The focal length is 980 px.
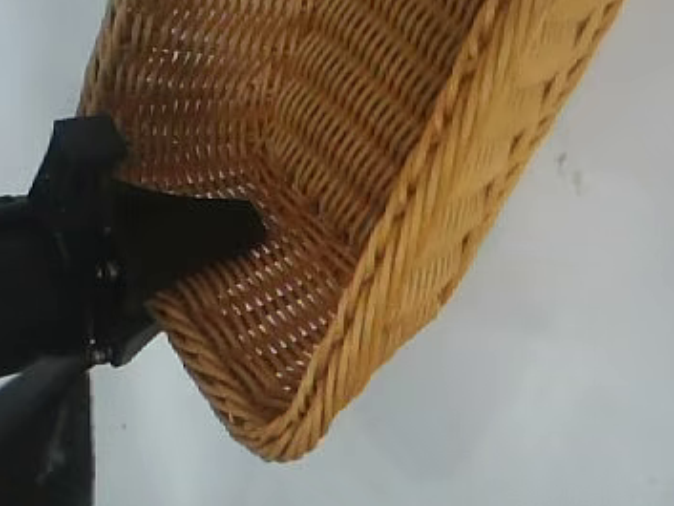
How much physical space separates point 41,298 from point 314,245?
11.1 centimetres

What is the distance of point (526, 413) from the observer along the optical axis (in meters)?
0.350

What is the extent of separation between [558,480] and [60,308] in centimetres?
17.9

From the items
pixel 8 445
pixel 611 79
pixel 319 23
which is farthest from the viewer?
pixel 319 23

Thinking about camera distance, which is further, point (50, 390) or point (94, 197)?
point (94, 197)

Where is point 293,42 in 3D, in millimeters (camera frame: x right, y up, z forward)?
(-18, 89, 409)

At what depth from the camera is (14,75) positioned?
2.042ft

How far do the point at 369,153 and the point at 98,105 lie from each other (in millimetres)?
107

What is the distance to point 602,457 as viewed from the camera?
328 mm

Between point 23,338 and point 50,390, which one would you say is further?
point 23,338

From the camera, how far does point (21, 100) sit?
0.616 meters

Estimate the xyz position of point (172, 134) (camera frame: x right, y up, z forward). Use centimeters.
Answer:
(-6.7, 4.9, 40.5)

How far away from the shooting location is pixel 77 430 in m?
0.119

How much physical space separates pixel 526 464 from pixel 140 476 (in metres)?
0.277

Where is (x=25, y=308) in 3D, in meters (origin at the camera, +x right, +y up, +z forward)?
(-0.100, -0.017, 0.328)

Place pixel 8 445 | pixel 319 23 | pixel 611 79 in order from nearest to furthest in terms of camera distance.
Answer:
pixel 8 445
pixel 611 79
pixel 319 23

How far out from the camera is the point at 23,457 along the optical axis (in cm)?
10.3

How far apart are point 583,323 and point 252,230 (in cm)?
13.1

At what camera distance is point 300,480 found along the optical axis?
1.490ft

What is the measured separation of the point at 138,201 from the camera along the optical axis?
0.346 meters

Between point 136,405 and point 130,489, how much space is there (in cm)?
5.1

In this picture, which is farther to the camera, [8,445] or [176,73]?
[176,73]

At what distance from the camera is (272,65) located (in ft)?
1.356
